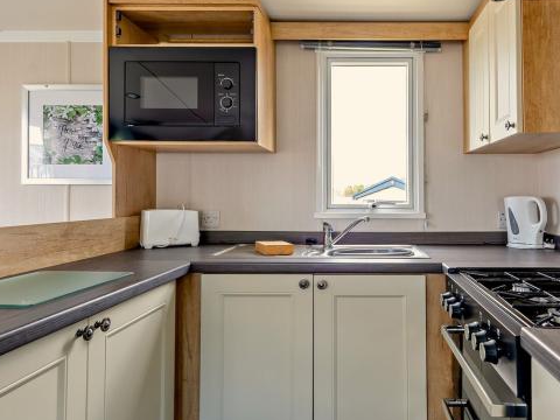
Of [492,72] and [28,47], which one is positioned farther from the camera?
[28,47]

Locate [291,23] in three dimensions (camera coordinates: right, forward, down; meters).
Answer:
(0.07, 2.32, -0.97)

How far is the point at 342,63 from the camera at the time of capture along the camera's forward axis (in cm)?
237

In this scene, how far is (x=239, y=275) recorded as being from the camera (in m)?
1.74

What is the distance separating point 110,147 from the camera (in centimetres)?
216

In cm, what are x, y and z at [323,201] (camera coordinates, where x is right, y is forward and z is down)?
(25, 235, -5)

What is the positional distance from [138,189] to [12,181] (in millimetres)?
821

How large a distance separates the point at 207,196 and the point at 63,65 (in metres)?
1.10

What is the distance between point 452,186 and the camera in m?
2.26

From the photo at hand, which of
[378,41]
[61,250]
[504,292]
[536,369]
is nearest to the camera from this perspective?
[536,369]

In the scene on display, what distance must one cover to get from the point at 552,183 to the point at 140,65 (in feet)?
6.77

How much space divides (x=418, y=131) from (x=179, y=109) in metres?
1.22

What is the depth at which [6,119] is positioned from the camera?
8.78 feet

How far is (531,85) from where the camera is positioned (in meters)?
1.53

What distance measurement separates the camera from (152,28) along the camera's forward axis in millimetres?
2357

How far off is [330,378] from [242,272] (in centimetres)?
54

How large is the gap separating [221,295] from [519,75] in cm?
143

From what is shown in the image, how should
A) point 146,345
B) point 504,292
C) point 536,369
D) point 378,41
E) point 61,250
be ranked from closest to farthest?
1. point 536,369
2. point 504,292
3. point 146,345
4. point 61,250
5. point 378,41

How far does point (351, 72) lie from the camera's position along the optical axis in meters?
2.39

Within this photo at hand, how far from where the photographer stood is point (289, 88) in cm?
240

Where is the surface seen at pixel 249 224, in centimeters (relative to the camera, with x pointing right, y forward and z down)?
(-16, 241, 8)

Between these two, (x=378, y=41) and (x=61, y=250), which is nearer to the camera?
(x=61, y=250)
